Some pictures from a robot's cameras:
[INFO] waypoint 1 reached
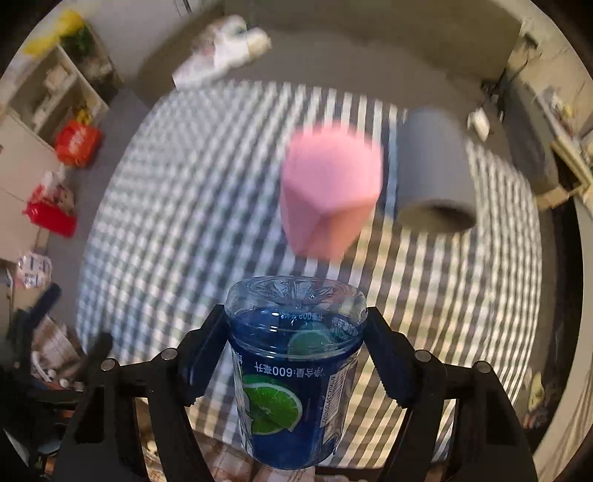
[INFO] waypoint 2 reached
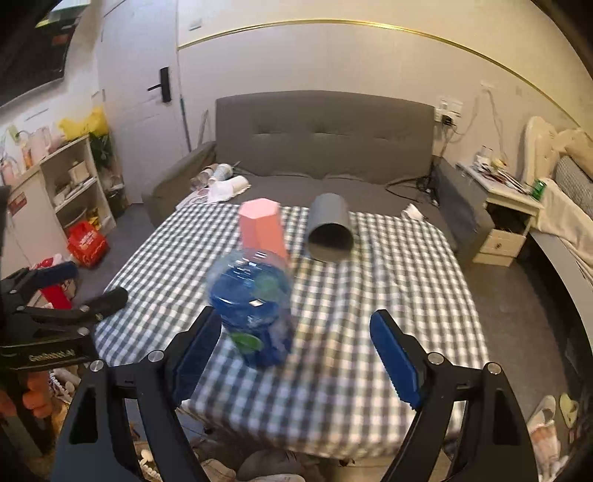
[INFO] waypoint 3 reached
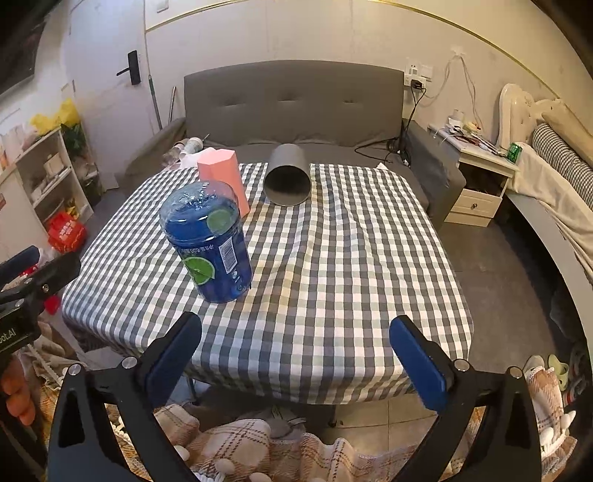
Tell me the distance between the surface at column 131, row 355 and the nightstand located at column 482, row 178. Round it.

164 centimeters

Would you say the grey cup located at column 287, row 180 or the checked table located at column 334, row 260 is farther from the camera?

The grey cup

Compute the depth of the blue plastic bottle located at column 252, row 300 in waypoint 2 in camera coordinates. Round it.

16 centimeters

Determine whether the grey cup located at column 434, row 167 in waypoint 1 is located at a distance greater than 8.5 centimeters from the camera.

Yep

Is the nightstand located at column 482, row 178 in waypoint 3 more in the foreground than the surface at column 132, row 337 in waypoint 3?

Nope

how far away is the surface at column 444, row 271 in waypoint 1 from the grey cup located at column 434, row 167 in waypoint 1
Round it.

10 centimeters

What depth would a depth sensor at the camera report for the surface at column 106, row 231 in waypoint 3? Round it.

31 centimeters

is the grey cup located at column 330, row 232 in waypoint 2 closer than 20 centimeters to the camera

Nope

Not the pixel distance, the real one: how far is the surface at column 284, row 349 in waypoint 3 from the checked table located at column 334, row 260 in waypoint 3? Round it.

12 centimeters

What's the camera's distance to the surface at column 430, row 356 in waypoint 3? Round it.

7 centimeters

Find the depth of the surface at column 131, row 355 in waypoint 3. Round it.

20 centimeters

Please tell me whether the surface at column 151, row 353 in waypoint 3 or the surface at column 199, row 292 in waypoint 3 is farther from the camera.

The surface at column 199, row 292 in waypoint 3

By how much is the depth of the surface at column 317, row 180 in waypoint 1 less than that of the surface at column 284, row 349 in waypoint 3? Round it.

8 centimeters

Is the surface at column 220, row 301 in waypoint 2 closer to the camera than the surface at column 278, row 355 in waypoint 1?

Nope

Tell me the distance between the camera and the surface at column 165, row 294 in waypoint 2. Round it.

29 centimeters

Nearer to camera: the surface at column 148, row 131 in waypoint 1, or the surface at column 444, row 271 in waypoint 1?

The surface at column 444, row 271 in waypoint 1

